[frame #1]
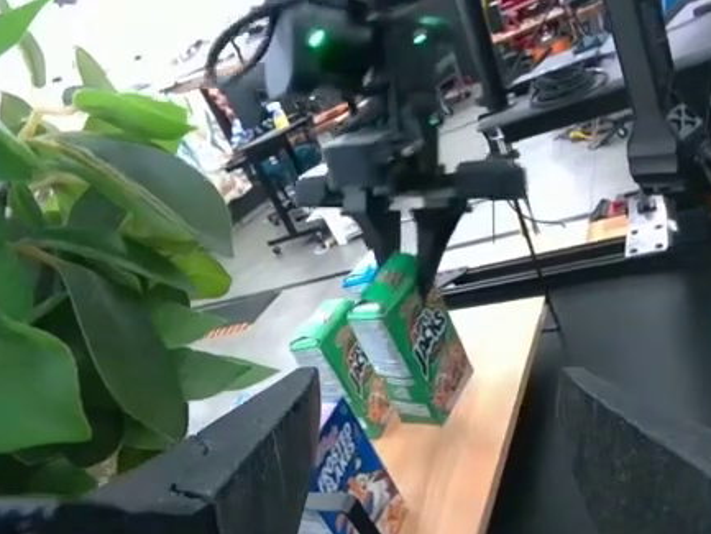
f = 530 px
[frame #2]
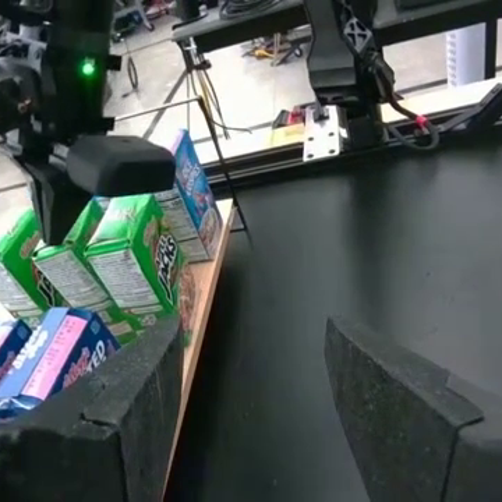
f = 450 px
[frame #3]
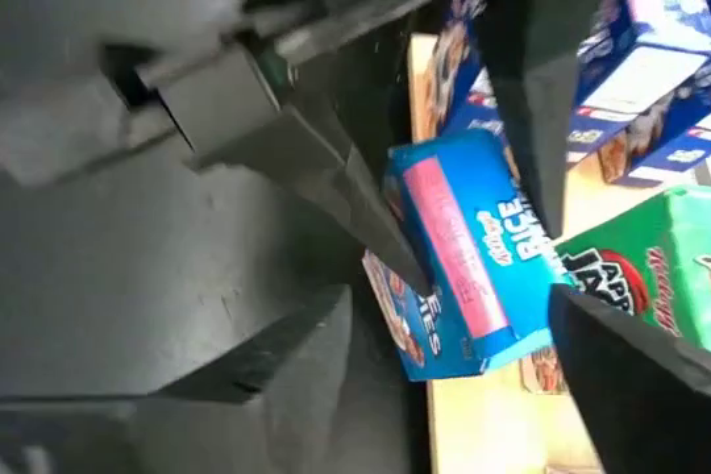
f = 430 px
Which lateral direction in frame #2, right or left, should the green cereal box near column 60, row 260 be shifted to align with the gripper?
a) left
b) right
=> b) right
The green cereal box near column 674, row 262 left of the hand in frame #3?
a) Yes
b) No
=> b) No
